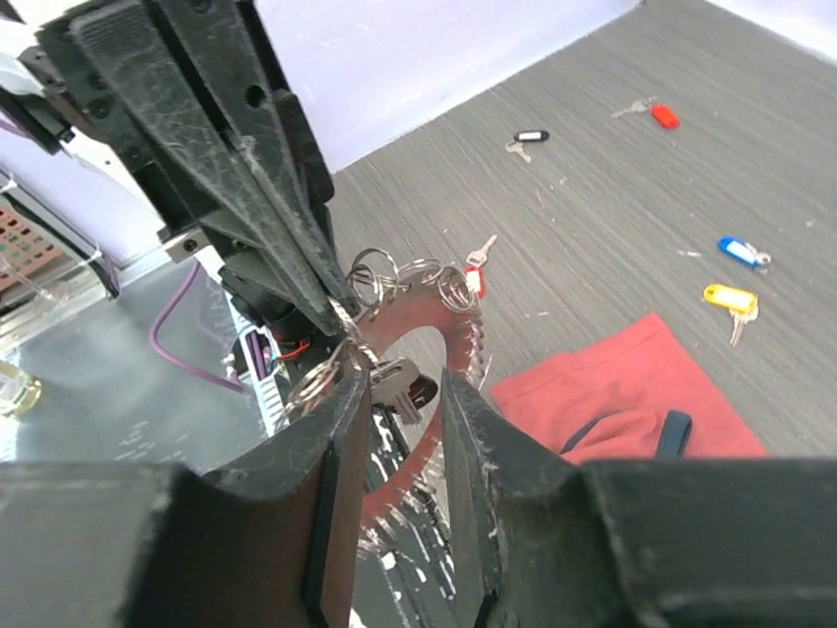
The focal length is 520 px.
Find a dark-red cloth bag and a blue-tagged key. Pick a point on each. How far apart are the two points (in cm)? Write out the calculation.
Dark-red cloth bag: at (637, 376), depth ≈ 49.9 cm
Blue-tagged key: at (739, 249), depth ≈ 54.4 cm
Gap across the image ≈ 18.4 cm
Depth gap = 54.4 - 49.9 = 4.5 cm
Straight-line distance = √(gap across the image² + depth gap²) = √(18.4² + 4.5²) = 18.9 cm
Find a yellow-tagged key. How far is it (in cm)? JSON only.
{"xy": [727, 297], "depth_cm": 51.7}
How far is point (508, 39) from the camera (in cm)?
82.9
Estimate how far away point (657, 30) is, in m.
0.776
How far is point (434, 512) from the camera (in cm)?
49.2
